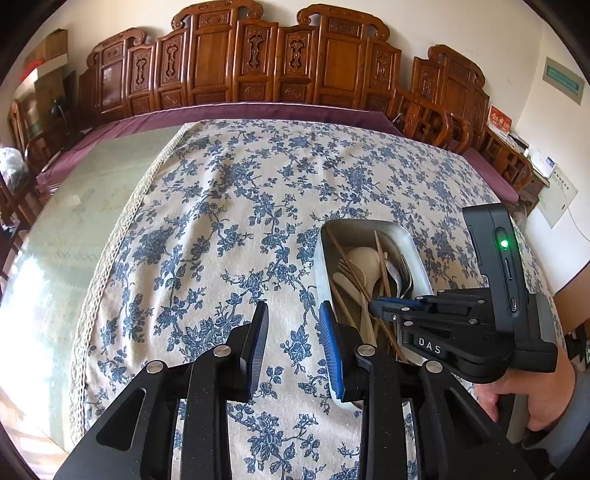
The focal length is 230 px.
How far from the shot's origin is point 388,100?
40.58 inches

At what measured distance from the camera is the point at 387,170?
46.0 centimetres

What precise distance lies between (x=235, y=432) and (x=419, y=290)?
0.834ft

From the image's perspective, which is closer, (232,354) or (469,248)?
(232,354)

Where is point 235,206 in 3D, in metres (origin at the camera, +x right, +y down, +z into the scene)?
(-0.093, -0.069, 0.340)

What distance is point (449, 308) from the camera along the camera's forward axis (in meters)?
0.165

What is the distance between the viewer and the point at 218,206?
333 millimetres

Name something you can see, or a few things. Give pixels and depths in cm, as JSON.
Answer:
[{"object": "tray", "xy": [321, 273], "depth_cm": 23.4}, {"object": "floral tablecloth", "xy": [229, 207], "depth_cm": 33.8}]

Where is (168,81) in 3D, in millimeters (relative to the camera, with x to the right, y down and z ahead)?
(-722, -970, 871)

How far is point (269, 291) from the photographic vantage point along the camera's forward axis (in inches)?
10.20

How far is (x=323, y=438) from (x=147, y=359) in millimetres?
202

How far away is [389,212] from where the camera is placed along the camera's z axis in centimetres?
37.0

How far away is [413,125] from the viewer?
86.0 centimetres

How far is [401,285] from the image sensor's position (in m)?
0.256

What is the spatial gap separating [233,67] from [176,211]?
42.72 inches

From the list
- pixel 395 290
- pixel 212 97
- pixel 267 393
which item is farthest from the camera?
pixel 212 97

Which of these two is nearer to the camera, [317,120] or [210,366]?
[210,366]

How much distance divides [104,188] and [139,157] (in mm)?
125
